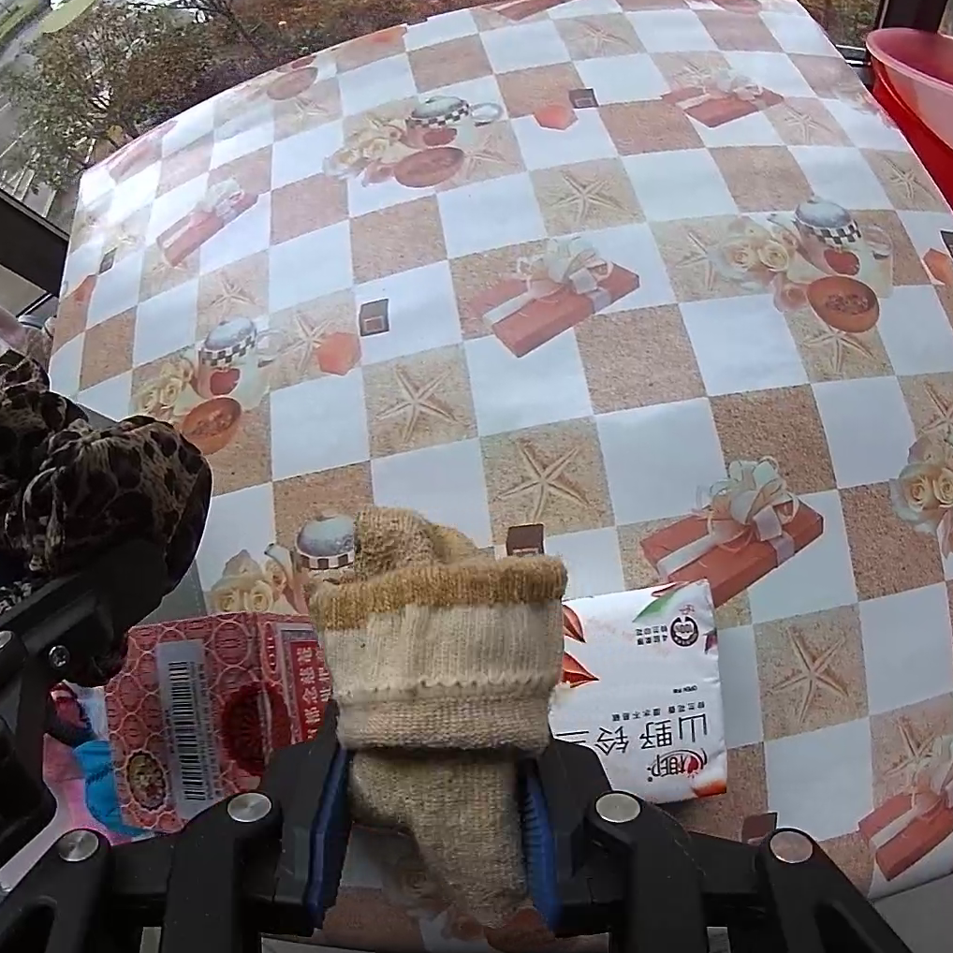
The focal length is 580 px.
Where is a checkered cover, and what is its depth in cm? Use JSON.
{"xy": [877, 646], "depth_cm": 24.3}
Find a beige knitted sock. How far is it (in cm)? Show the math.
Position in the image: (440, 637)
Edges: (335, 699), (547, 733)
Size in the image = √((547 - 335)² + (733 - 699)²) = 215 px
Actual size ≈ 3.5 cm
Depth = focal length · actual size / size in the image = 580 · 3.5 / 215 = 9.4 cm
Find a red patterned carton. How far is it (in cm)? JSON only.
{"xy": [212, 693], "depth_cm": 17.5}
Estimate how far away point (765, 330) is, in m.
0.28
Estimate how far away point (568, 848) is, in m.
0.07
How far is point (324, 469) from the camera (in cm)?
34.4
